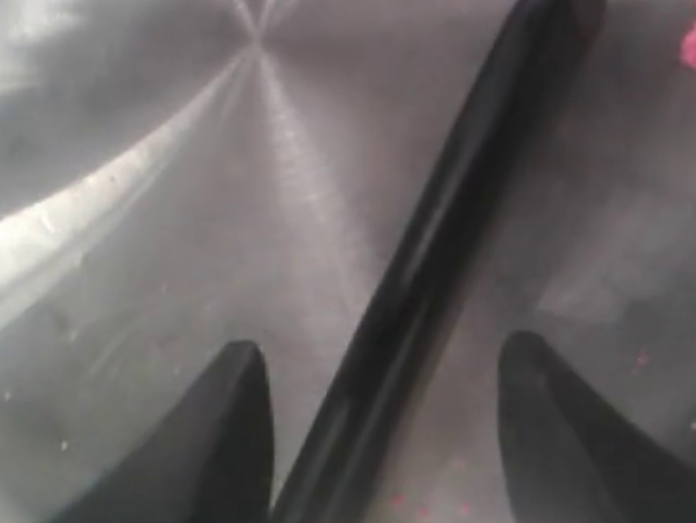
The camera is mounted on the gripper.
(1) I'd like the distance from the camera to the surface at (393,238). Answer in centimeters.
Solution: 14.3 cm
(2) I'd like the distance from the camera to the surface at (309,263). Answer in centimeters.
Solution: 14.9 cm
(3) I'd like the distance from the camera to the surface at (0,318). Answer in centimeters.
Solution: 17.1 cm
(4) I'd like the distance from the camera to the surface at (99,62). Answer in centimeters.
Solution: 15.2 cm
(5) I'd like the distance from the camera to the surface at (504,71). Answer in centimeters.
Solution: 12.7 cm
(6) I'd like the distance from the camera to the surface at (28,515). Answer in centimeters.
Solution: 18.1 cm
